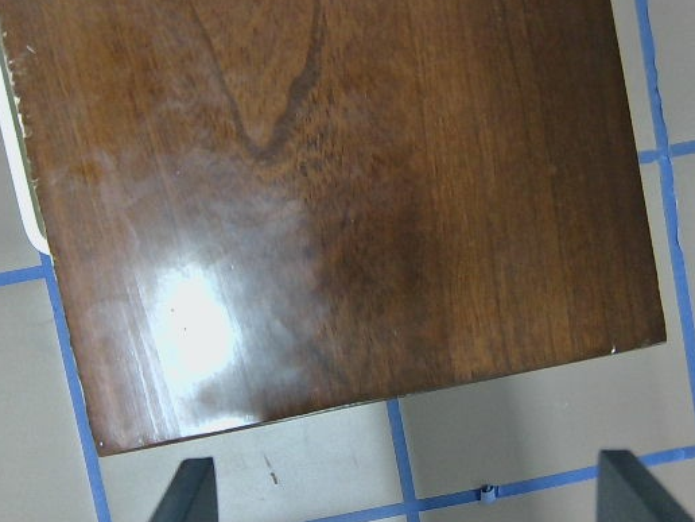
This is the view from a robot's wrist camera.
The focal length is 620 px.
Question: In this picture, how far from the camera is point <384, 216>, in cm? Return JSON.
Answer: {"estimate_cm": 27.3}

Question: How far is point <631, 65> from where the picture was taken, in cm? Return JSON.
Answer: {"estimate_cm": 48.0}

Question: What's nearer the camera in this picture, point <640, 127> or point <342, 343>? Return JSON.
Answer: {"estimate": "point <342, 343>"}

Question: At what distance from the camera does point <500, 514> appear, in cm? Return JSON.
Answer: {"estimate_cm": 50.8}

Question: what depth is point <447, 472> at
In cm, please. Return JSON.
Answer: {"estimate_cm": 50.4}

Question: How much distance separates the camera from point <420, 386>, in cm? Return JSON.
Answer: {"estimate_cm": 27.9}

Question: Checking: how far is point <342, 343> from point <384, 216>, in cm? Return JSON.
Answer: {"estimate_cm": 5.9}

